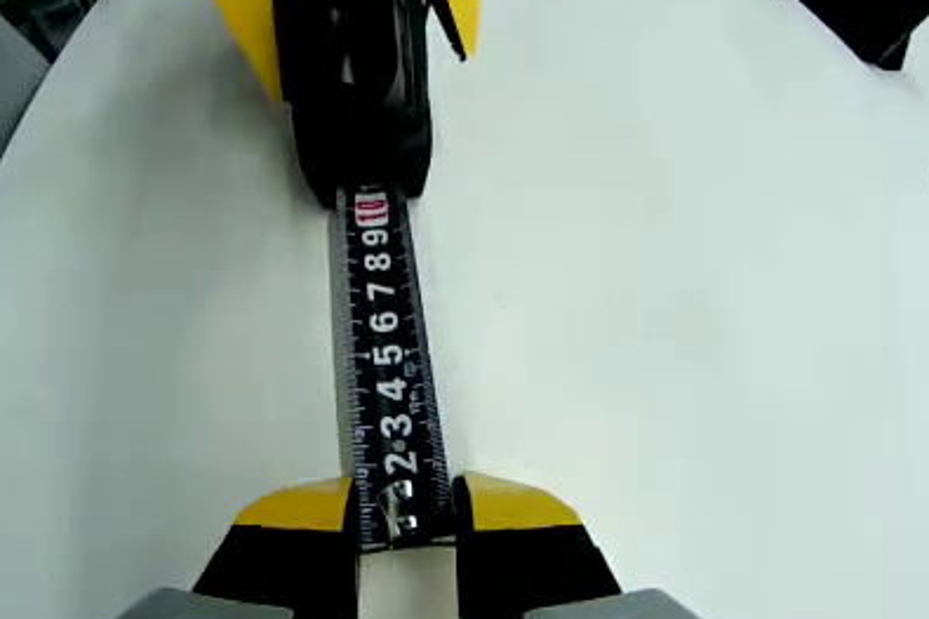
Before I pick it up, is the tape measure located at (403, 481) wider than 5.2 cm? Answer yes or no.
no

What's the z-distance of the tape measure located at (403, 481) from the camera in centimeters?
11.8

